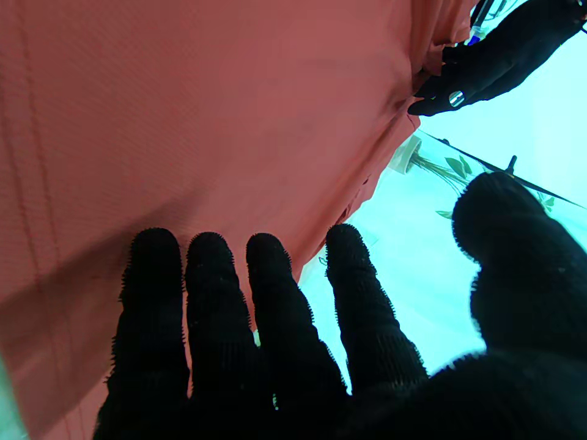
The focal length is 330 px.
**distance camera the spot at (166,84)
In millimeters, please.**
around 108 mm

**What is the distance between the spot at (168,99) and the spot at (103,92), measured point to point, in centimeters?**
around 2.4 cm

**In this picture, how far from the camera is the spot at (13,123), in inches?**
around 3.0 in

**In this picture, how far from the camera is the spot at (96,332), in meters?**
around 0.144 m

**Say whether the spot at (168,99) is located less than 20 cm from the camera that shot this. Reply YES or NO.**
YES

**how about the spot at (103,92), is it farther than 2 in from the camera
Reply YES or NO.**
YES

